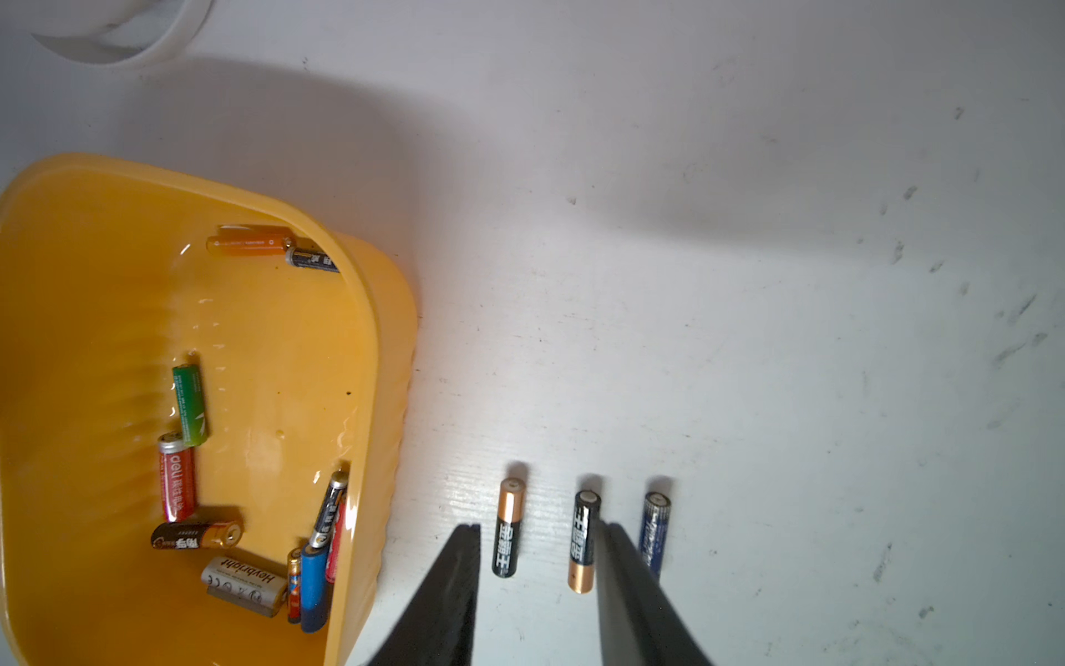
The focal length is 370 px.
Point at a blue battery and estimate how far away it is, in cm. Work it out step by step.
Position in the image: (316, 590)
Endpoints: (316, 548), (316, 631)
Size in the image = 631 - 548 = 83 px
True size: about 4.8 cm
Distance from the camera = focal length * true size / size in the image = 370 * 4.8 / 83 = 21.4 cm
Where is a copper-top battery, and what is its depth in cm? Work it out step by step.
Position in the image: (512, 489)
Endpoints: (503, 577), (513, 478)
Size in the image = sqrt((513 - 503)^2 + (577 - 478)^2) = 100 px
True size: about 5.1 cm
Distance from the camera = focal length * true size / size in the image = 370 * 5.1 / 100 = 18.9 cm
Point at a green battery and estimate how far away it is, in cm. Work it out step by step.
Position in the image: (186, 373)
Endpoints: (184, 365), (197, 446)
Size in the image = sqrt((197 - 184)^2 + (446 - 365)^2) = 82 px
True size: about 4.4 cm
Distance from the camera = focal length * true size / size in the image = 370 * 4.4 / 82 = 19.9 cm
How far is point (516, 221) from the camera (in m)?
0.186
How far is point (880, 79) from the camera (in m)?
0.163
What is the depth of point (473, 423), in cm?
20.3
